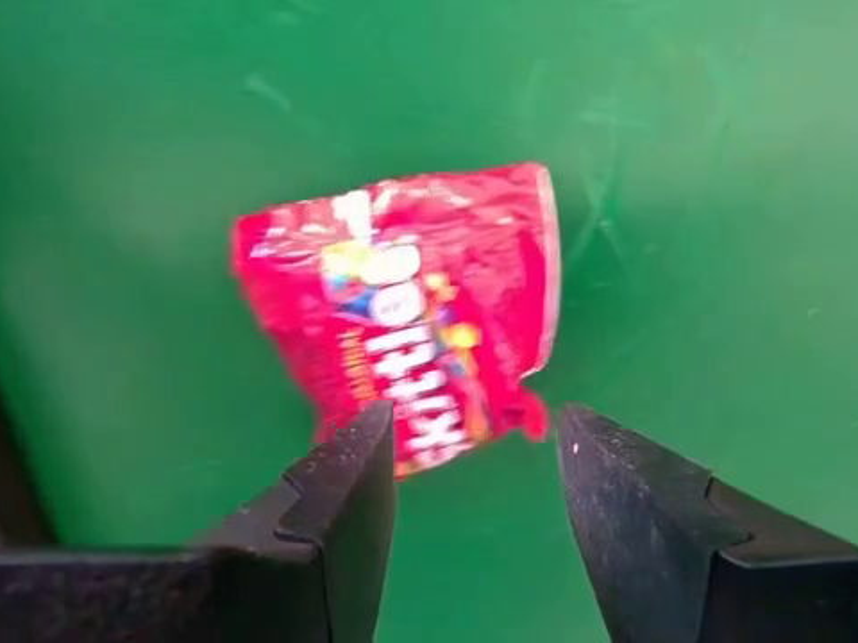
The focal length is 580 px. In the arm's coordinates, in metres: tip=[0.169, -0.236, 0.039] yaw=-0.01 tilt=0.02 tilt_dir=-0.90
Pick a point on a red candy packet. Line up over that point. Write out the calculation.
Red candy packet: pixel (399, 274)
Spot straight below the gripper: (470, 373)
Offset right in the image ≈ -0.016 m
Offset up in the image ≈ 0.023 m
Image right, in the arm's axes = (cos(yaw), sin(yaw)) = (cos(-0.01), sin(-0.01)) = (1.000, -0.010)
Image up, in the arm's axes = (-sin(yaw), cos(yaw)) = (0.010, 1.000)
Move = offset right × image right + offset up × image up = -0.016 × (1.000, -0.010) + 0.023 × (0.010, 1.000) = (-0.016, 0.023) m
New position = tip + move = (0.169, -0.236) + (-0.016, 0.023) = (0.153, -0.213) m
Distance to move = √((-0.016)² + 0.023²) = 0.028 m
Already lined up (within 0.02 m)? 0.028 ≥ 0.02, so no
